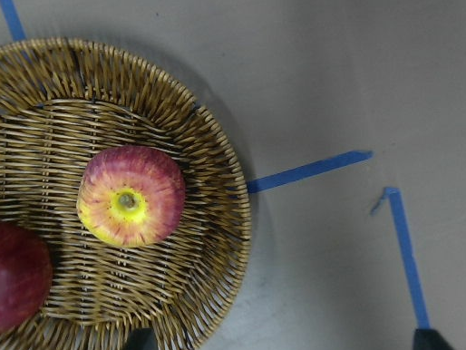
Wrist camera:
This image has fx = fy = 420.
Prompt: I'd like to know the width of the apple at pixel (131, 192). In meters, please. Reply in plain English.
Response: A gripper closing on the apple at pixel (131, 192) needs an opening of about 0.070 m.

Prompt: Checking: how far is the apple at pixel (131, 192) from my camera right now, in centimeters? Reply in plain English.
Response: Along the camera's viewing axis, the apple at pixel (131, 192) is 27.9 cm out.

